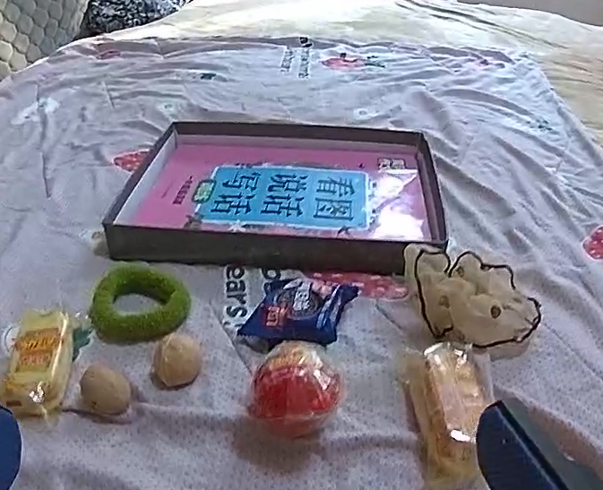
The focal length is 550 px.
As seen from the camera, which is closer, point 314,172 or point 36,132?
point 314,172

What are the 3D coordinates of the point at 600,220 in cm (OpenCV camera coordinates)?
(32.1, -2.6, 52.7)

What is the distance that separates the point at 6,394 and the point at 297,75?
696mm

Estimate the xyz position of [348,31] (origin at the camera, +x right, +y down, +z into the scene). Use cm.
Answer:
(11.8, -49.8, 122.2)

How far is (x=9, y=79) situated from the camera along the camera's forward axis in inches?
33.73

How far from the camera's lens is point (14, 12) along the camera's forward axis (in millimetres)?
1021

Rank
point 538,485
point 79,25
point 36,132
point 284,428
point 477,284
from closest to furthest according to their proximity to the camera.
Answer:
point 538,485
point 284,428
point 477,284
point 36,132
point 79,25

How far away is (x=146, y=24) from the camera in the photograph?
1.332m

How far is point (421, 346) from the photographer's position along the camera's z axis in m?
0.378

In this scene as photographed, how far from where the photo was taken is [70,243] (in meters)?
0.490

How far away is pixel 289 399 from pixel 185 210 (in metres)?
0.304

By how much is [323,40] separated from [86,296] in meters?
0.791

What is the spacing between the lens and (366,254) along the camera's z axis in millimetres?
460

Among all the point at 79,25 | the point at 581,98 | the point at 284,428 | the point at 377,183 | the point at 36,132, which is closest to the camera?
the point at 284,428

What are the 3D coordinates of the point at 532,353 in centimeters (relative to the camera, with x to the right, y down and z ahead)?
(17.0, 7.8, 37.2)

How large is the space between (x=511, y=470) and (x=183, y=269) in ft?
1.315

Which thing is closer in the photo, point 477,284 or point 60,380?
point 60,380

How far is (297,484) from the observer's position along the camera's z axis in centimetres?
28.4

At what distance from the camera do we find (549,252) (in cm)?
48.0

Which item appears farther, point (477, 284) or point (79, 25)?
point (79, 25)

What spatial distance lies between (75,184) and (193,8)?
1.124m

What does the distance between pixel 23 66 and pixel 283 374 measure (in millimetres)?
1089

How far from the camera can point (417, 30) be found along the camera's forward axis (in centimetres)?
124.8
